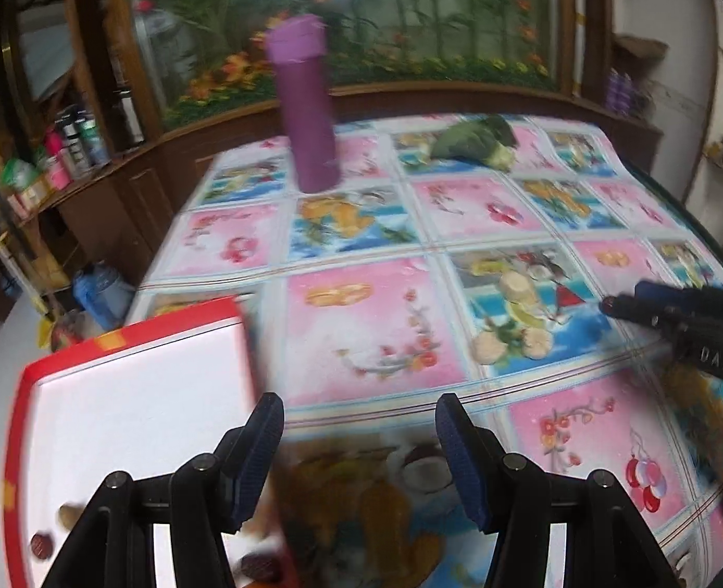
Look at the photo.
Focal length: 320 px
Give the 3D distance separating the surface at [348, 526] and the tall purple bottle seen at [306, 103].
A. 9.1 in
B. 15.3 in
B

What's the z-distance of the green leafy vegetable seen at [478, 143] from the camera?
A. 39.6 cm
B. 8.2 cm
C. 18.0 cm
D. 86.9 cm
A

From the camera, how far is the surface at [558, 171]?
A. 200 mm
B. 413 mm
B

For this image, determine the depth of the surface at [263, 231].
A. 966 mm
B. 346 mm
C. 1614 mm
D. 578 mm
B

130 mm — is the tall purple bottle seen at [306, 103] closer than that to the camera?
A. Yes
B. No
B

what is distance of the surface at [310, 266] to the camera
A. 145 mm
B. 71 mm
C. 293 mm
C

